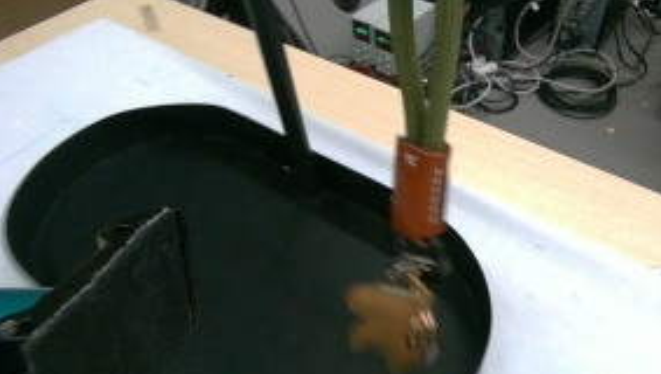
- Depth reading at pixel (587, 146)? (in m)
= 1.314
- Locate the blurred brown charm and estimate the distance from the camera (m).
= (388, 323), 0.205 meters
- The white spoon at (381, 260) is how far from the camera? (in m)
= Not in this picture.
- Check if pixel (659, 101) is closer to camera than pixel (295, 59).
= Nope.
- Does this frame include the tray?
= Yep.
